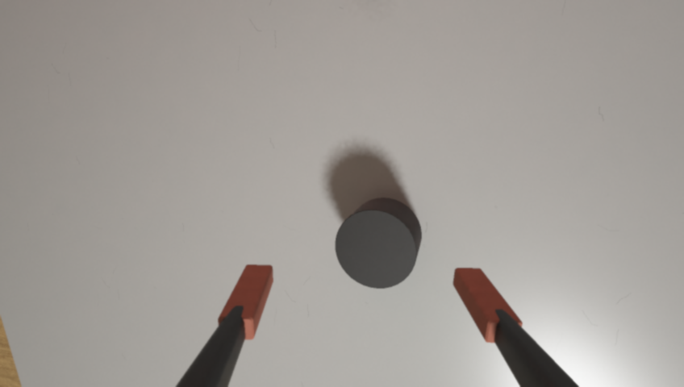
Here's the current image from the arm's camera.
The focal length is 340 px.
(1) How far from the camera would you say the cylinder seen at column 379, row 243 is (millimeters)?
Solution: 246 millimeters
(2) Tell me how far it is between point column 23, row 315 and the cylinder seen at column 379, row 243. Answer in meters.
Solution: 0.539 meters
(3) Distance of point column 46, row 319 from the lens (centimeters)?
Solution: 45.9 centimeters
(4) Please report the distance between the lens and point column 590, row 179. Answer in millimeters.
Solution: 234 millimeters
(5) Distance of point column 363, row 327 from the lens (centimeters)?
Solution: 31.2 centimeters
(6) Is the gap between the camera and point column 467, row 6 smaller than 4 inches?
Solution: No
